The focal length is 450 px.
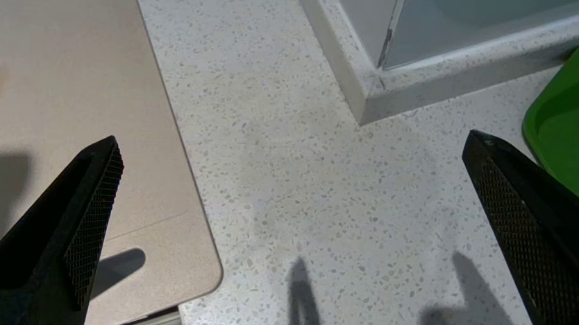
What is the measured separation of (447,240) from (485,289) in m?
0.040

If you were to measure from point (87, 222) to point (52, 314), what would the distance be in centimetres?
2.2

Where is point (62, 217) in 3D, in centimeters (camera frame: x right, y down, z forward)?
(-4.4, 1.1, 8.4)

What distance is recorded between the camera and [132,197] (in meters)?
0.333

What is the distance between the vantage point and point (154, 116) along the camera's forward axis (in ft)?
1.194

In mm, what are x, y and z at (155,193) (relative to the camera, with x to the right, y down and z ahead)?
(-103, 24, 334)

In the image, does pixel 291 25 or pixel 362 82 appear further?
pixel 291 25

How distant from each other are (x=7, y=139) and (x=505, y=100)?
1.348ft

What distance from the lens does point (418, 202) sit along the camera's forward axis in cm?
33.8

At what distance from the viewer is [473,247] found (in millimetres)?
324

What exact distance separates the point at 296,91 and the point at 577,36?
220 millimetres

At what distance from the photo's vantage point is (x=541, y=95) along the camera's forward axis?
36.2 centimetres

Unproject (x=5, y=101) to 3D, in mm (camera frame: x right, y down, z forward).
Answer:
(-248, -53, 368)

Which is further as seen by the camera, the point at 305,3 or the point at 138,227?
the point at 305,3

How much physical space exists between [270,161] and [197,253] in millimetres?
89

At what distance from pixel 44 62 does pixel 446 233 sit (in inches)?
14.41

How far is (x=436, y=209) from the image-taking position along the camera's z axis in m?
0.335

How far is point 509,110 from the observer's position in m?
0.372

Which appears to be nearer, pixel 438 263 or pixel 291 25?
pixel 438 263

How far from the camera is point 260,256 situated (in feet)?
1.038

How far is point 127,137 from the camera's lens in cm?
35.5
